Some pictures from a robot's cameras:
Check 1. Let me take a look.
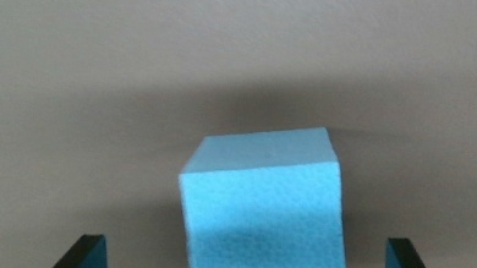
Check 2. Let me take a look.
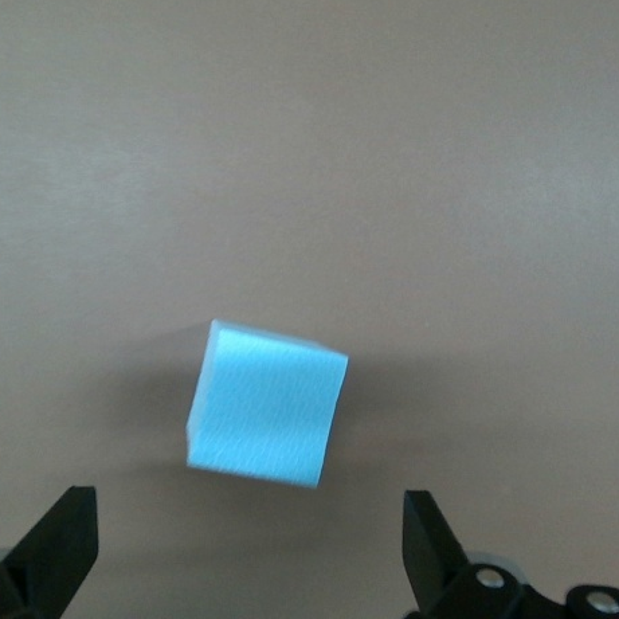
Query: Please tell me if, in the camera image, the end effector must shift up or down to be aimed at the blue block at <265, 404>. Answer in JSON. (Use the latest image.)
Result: {"answer": "up"}
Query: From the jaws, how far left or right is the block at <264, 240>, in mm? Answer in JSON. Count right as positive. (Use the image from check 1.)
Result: {"right_mm": 6}
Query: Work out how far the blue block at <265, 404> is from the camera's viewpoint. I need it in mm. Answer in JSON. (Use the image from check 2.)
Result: {"answer_mm": 213}
